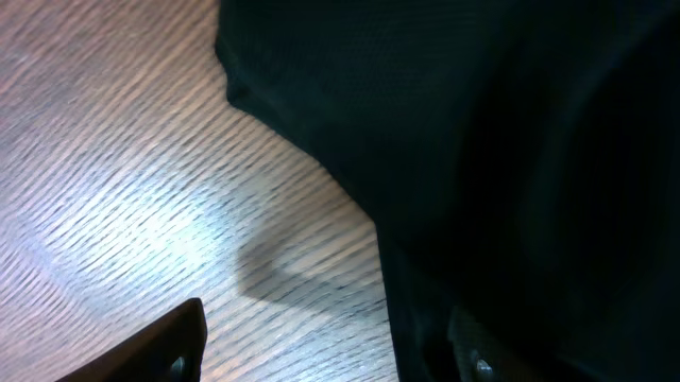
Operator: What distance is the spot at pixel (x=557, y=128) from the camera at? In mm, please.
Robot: 84
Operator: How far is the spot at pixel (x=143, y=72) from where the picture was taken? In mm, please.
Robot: 93
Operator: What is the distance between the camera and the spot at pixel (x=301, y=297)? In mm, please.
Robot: 106
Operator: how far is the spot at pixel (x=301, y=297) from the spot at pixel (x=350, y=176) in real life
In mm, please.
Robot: 41
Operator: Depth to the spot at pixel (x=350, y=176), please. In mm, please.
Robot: 94
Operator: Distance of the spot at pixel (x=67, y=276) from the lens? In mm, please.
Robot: 117
